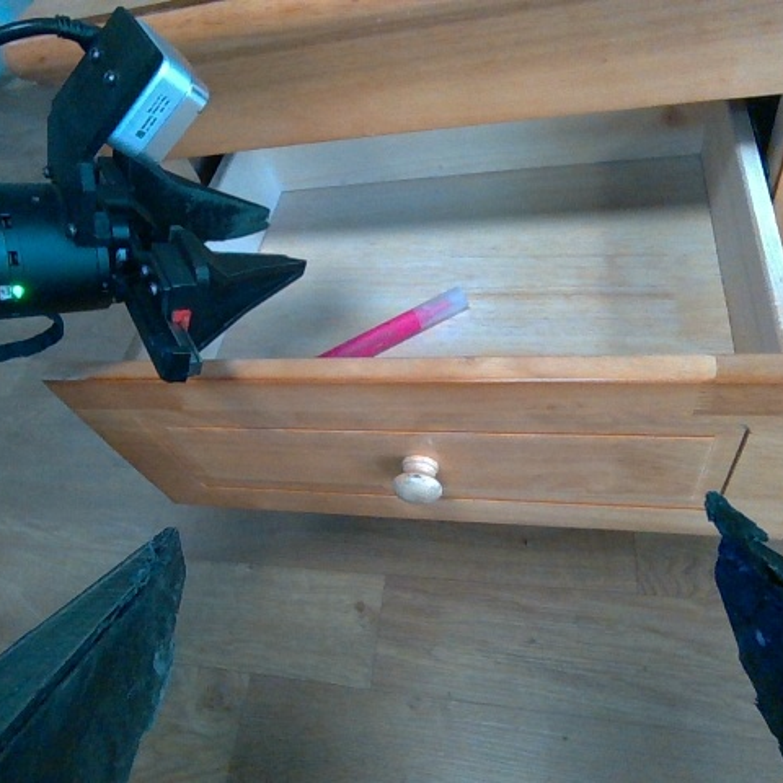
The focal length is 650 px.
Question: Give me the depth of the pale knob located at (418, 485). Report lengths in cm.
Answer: Estimated at 31.5 centimeters.

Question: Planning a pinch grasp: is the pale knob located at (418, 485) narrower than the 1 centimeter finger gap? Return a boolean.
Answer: False

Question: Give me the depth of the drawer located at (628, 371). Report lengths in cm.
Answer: 25.1 centimeters, roughly.

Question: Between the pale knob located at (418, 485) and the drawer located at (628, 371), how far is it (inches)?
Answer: roughly 4.5 inches

